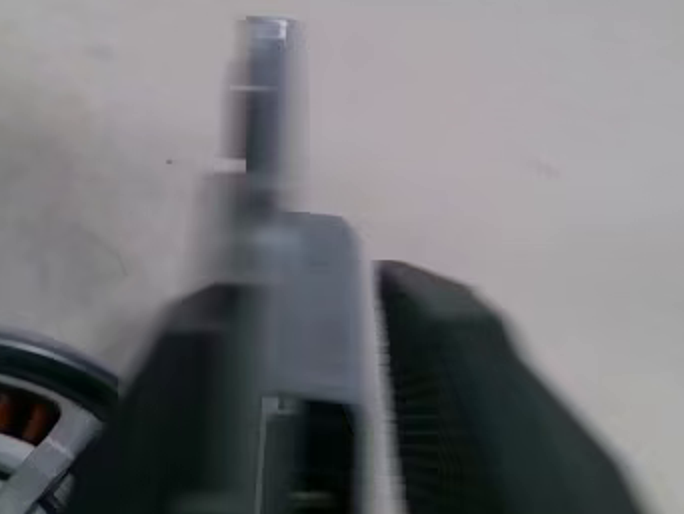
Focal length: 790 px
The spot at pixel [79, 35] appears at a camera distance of 20 cm.
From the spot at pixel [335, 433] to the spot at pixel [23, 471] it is 6 cm.
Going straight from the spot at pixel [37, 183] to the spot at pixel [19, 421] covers 6 cm.
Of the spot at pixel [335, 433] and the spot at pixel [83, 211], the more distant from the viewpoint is the spot at pixel [83, 211].
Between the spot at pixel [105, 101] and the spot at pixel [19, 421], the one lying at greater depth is the spot at pixel [105, 101].
